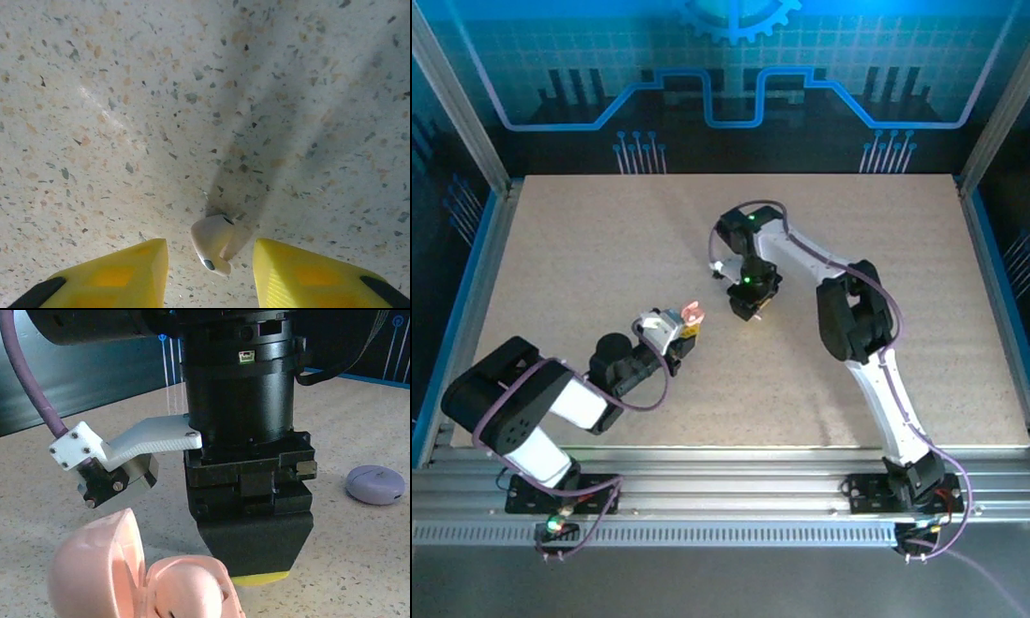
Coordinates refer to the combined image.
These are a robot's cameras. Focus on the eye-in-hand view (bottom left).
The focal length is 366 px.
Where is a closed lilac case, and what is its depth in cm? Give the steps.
Position in the image: (376, 484)
Opposite edges: (346, 485), (405, 485)
Size in the image = 405 - 346 = 59 px
Actual size: about 5.0 cm
Depth = focal length * actual size / size in the image = 366 * 5.0 / 59 = 31.0 cm
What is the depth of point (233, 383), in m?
0.169
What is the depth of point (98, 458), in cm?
18.8
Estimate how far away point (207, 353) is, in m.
0.166
